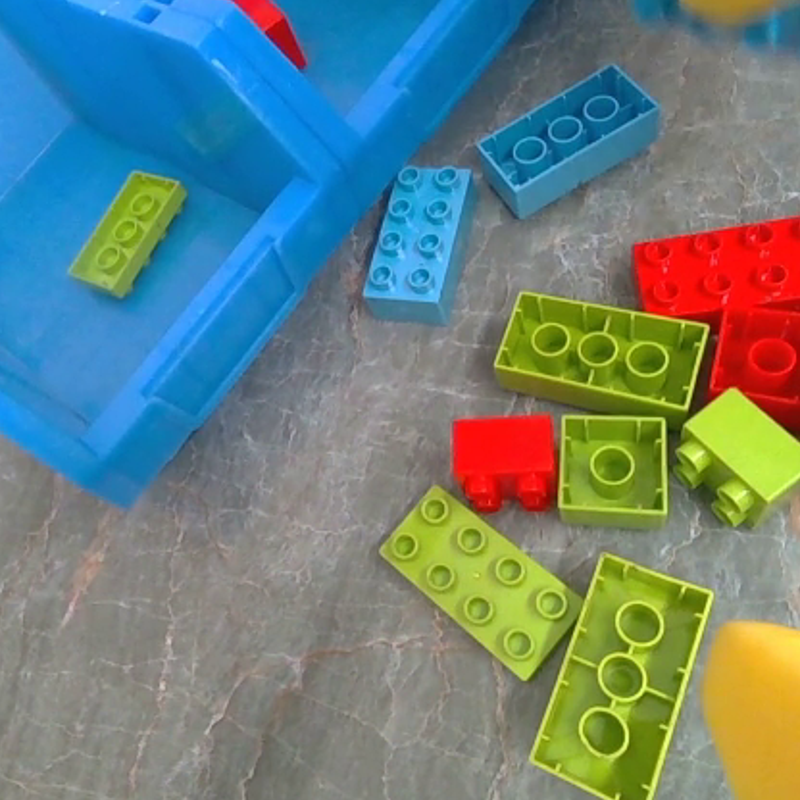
> Which sideways error, left or right from the camera's view, does the long green brick at <599, 358> have when the gripper is the reference?
right
> If the light blue brick at <599, 124> is the target, is a leftward correction in the camera view the wrong move?
yes
> If someone viewed this photo upside down, would the green lego at <620, 691> look higher than the long green brick at <599, 358> to them?
yes
> To set a cup down as far from the light blue brick at <599, 124> as possible, which side of the image should it go on, right or left?
left
